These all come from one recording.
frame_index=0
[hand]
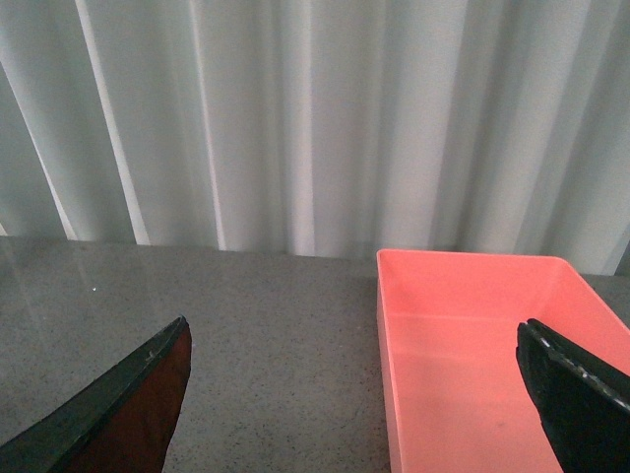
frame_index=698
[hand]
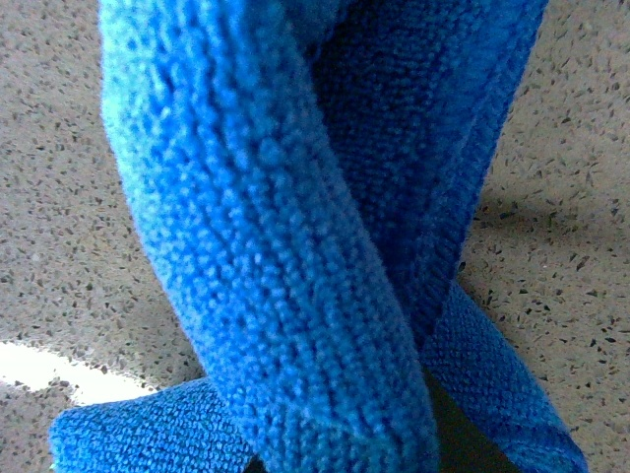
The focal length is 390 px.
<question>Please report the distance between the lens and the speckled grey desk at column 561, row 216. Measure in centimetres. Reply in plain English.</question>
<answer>The speckled grey desk at column 561, row 216 sits 13cm from the camera.</answer>
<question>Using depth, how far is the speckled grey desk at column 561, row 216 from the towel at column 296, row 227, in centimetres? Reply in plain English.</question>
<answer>The Euclidean distance from the speckled grey desk at column 561, row 216 to the towel at column 296, row 227 measures 11cm.</answer>
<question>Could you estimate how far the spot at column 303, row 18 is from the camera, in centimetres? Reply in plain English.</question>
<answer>The range from the camera to the spot at column 303, row 18 is 7cm.</answer>
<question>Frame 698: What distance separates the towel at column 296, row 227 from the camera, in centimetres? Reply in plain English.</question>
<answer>Along the camera's viewing axis, the towel at column 296, row 227 is 5cm out.</answer>
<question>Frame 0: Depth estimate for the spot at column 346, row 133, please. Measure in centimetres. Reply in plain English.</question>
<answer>The depth at the spot at column 346, row 133 is 60cm.</answer>
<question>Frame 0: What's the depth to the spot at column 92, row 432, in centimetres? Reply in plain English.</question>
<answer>The range from the camera to the spot at column 92, row 432 is 6cm.</answer>
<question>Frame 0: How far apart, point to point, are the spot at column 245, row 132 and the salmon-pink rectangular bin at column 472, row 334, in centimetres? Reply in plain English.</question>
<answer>Straight-line distance, the spot at column 245, row 132 to the salmon-pink rectangular bin at column 472, row 334: 45cm.</answer>
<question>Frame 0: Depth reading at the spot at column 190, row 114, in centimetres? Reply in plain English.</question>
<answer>From the lens, the spot at column 190, row 114 is about 63cm away.</answer>
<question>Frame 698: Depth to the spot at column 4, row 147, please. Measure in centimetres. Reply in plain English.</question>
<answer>From where the picture was taken, the spot at column 4, row 147 is about 15cm away.</answer>
